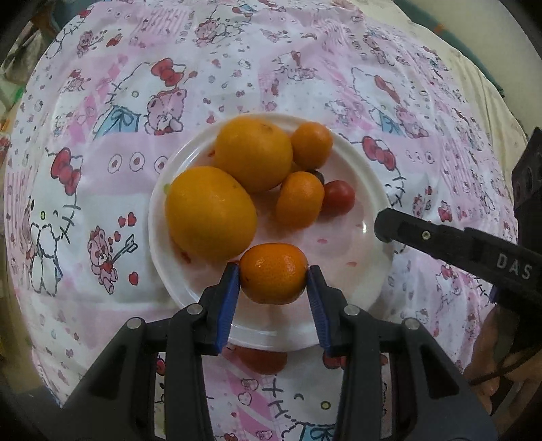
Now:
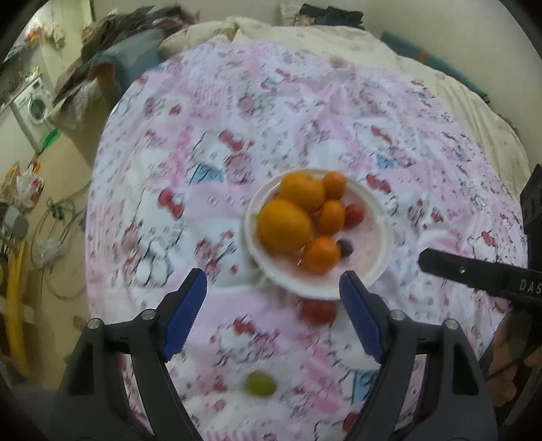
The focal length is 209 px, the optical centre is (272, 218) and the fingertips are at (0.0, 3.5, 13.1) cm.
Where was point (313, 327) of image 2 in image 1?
[250, 371]
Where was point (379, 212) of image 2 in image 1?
[378, 197]
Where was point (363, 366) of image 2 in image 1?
[316, 419]
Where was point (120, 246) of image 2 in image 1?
[22, 232]
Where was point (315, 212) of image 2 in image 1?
[272, 188]
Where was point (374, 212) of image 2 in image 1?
[370, 197]
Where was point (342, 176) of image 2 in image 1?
[327, 132]
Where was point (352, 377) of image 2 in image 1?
[300, 429]
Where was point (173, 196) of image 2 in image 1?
[71, 159]
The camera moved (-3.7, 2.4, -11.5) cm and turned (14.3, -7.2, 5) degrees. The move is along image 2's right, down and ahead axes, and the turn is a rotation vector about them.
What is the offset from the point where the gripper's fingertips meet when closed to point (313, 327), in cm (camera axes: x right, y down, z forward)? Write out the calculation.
Match in image 1: (250, 371)
Lens distortion: too large to triangulate
Estimated depth: about 21.3 cm
Right of the camera: about 4.7 cm
Down from the camera: about 12.5 cm
Offset = (right, down, depth) - fingertips = (4.7, 12.5, 21.3) - (0.0, 3.5, 13.1) = (4.7, 9.0, 8.2) cm
Between the fingers? no
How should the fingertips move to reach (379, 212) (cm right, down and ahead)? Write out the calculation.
Match in image 1: (378, 197)
Lens distortion: too large to triangulate
Estimated depth: about 27.5 cm
Right of the camera: about 15.6 cm
Down from the camera: about -0.8 cm
Offset = (right, down, depth) - fingertips = (15.6, -0.8, 27.5) - (0.0, 3.5, 13.1) = (15.6, -4.3, 14.4) cm
Between the fingers? no
